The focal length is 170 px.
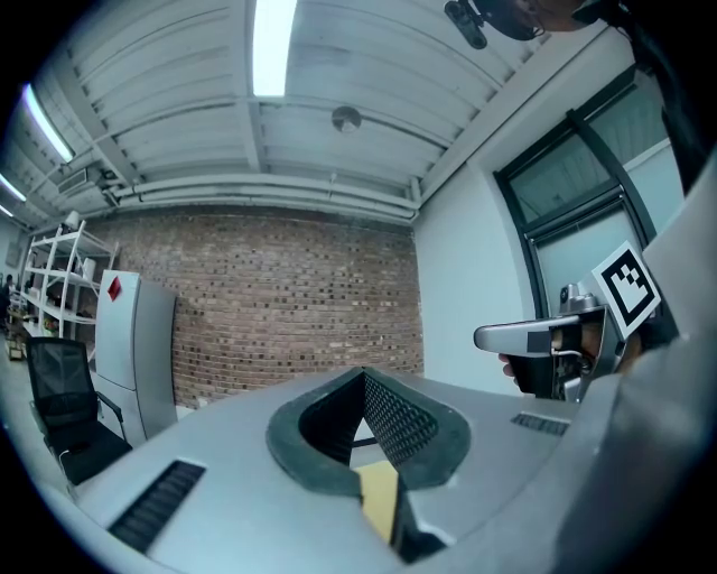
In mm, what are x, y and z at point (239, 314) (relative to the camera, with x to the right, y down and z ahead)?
(-1068, 265, 1296)

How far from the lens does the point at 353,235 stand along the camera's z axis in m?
1.82

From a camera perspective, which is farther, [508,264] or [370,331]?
[370,331]

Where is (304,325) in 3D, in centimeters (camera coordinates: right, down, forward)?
(-50.4, 37.2, 145.9)

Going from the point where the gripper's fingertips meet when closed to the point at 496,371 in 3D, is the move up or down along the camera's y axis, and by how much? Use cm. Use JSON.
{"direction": "down", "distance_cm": 57.9}

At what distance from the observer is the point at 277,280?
1468mm

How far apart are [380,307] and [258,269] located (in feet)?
4.11

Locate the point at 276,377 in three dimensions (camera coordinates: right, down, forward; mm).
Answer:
(-731, 810, 1277)

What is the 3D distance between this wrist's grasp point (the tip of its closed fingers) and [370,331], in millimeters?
1582

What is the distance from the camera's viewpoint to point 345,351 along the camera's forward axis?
4.987 ft

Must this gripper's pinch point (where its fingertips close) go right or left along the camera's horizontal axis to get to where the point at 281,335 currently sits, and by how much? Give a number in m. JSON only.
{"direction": "left", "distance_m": 0.698}

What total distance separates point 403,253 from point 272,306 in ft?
5.02

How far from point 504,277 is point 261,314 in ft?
6.36

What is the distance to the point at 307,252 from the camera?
1617 millimetres

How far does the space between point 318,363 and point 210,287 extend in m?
1.23

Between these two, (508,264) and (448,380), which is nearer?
(508,264)

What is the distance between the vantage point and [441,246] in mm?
1595

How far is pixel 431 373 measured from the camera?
158.7 cm

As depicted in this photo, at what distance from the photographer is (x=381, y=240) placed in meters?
1.92

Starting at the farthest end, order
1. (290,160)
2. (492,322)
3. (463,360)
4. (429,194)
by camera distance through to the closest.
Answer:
1. (429,194)
2. (290,160)
3. (463,360)
4. (492,322)

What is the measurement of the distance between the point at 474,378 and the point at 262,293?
1.95m

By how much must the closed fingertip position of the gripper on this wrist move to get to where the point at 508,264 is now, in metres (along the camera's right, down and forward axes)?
(1.001, -0.194, 0.820)

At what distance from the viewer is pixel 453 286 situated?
144.4 centimetres

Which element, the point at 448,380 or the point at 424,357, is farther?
the point at 424,357

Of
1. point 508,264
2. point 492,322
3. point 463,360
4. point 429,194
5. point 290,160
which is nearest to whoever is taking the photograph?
point 508,264

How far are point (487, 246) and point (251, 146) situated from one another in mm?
2071

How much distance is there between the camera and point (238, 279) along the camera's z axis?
4.438 ft
